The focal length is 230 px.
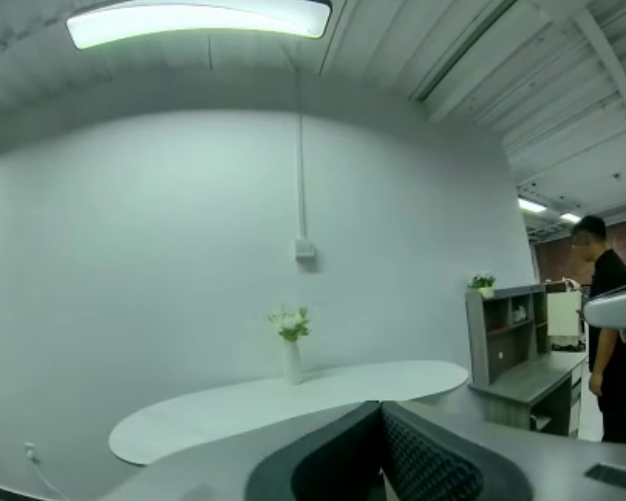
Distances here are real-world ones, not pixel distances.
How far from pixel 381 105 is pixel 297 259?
44.21 inches

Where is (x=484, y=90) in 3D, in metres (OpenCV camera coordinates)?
(1.125, -1.220, 1.248)

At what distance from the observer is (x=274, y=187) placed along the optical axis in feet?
3.681

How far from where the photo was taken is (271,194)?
111.3cm

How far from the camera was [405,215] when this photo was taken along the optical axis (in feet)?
3.992

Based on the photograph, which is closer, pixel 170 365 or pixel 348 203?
pixel 170 365

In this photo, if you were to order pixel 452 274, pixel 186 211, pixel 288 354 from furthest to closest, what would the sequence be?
pixel 452 274, pixel 186 211, pixel 288 354

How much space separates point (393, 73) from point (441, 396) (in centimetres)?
175.5

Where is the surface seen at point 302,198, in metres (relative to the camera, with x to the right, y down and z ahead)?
(-0.054, -0.246, 1.135)

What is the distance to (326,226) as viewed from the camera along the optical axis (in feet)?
3.692

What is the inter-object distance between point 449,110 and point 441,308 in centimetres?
134.4

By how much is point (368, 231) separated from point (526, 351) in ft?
4.908

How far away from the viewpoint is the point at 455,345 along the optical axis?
3.605 ft

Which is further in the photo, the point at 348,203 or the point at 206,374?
the point at 348,203

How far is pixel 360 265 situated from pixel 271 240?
431 millimetres

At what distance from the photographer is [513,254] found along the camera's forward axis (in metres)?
1.346

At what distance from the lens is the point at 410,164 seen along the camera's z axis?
51.35 inches

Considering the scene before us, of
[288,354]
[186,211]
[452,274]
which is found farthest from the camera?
[452,274]

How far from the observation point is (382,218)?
1186 millimetres

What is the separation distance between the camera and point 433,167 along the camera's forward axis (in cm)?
134.0

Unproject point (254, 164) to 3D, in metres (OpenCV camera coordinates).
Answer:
(-0.286, -0.408, 1.132)

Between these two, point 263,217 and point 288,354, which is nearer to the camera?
point 288,354

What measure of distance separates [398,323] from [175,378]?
41.41 inches
